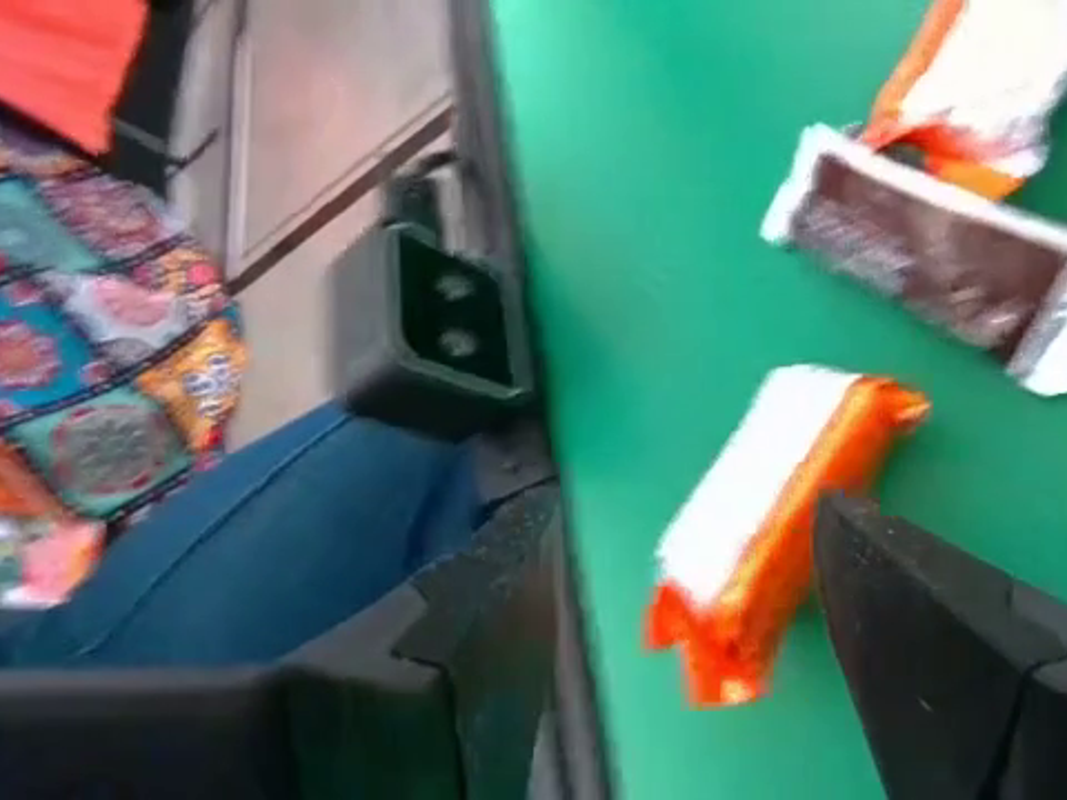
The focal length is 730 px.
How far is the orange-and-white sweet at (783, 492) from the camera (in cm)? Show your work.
Real size ≈ 6.3 cm
Opposite edges: (682, 669), (852, 374)
Apparent size = √((852 − 682)² + (669 − 374)²) = 340 px
Depth = focal length × real size ÷ apparent size = 730 × 6.3 ÷ 340 = 13.5 cm
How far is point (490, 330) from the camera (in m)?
0.195
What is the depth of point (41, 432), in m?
1.566
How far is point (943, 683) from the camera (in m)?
0.074
